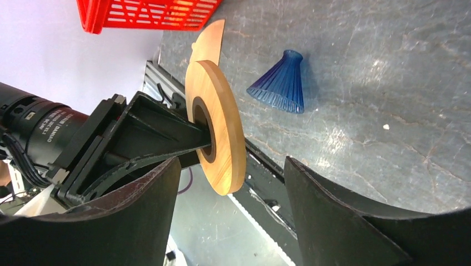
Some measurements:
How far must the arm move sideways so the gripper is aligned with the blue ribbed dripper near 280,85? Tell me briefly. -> Something like 7.0 centimeters to the right.
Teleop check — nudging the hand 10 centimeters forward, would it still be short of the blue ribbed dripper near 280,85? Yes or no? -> yes
